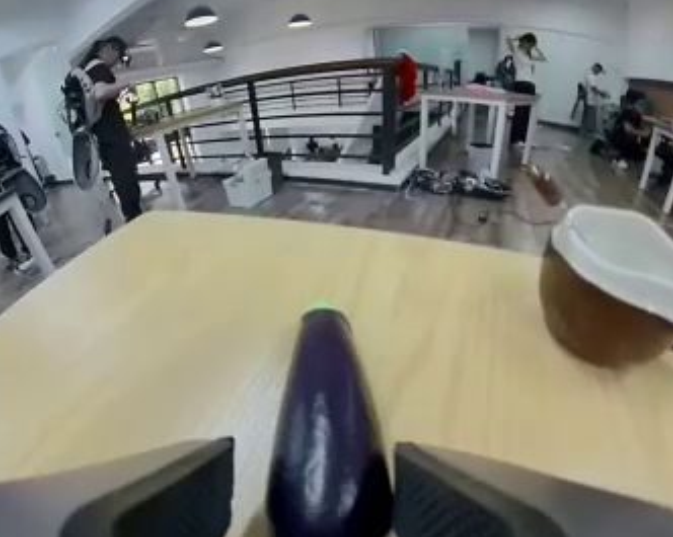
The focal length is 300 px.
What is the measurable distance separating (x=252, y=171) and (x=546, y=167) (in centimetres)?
345.4

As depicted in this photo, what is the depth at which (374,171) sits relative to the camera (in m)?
2.846

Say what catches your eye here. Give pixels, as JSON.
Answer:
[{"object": "eggplant", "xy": [329, 452]}, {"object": "cup", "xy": [627, 290]}]

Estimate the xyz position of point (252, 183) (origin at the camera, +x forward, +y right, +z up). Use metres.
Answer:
(2.472, -0.700, 0.725)

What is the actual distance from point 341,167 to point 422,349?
3041mm

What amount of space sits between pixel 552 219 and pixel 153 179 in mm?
4349

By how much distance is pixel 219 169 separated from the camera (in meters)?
3.428

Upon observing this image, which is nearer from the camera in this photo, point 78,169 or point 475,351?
point 475,351

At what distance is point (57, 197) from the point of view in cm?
413.6

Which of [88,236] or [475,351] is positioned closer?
[475,351]

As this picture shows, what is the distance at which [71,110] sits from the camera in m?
1.728

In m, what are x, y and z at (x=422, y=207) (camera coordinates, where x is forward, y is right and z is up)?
(2.303, 0.661, 0.468)

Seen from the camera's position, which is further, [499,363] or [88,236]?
[88,236]

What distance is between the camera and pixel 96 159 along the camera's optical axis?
1.887 meters

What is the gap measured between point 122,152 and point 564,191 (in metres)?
4.010

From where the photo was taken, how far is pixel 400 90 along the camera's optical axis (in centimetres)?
252.3

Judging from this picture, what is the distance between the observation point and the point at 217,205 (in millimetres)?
2668

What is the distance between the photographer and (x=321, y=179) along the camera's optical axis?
2.863m
